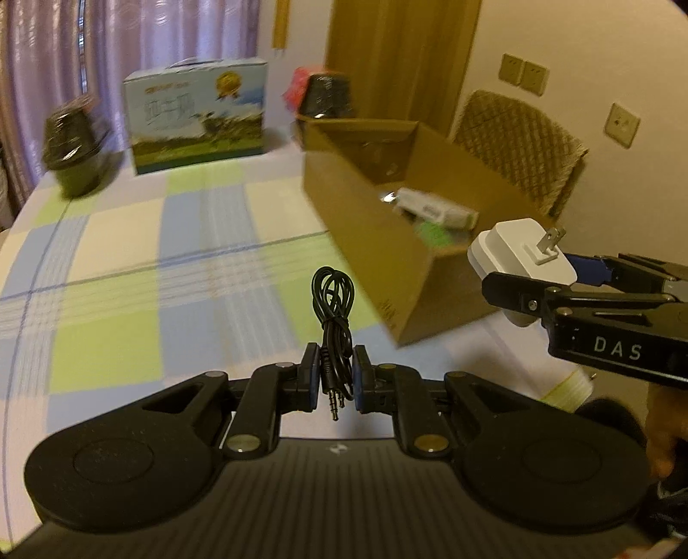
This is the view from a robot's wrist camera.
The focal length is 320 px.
direct distance the point at (247,280)–the checked tablecloth located at (129,266) ... 170 millimeters.
range to the point at (82,405) ... 220 millimeters.
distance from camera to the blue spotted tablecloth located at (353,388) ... Not in the image.
